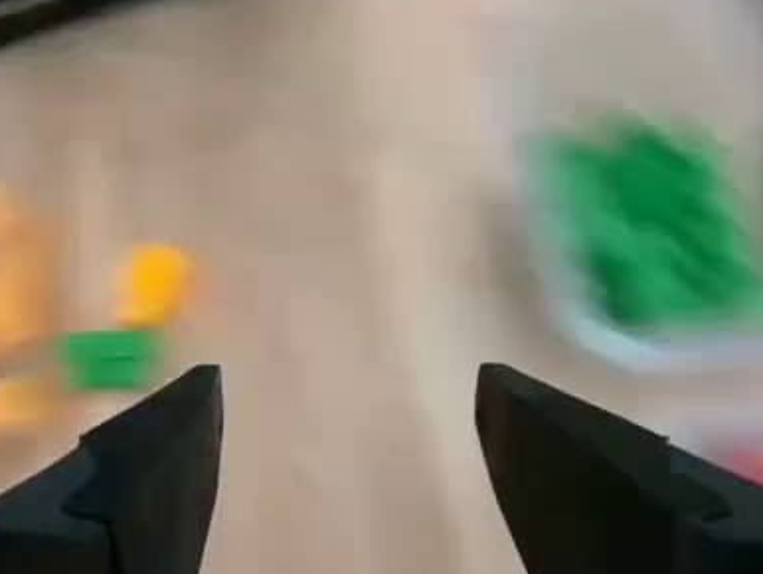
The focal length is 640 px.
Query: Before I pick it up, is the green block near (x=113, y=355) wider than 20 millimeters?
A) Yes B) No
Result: A
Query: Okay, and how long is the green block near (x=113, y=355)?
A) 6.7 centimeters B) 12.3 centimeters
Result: A
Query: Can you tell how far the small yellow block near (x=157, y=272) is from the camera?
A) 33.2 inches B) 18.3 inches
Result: B
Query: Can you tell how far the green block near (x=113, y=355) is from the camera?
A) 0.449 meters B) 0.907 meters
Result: A
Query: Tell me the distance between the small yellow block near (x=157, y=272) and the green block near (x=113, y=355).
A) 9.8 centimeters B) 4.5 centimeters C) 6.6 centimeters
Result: C
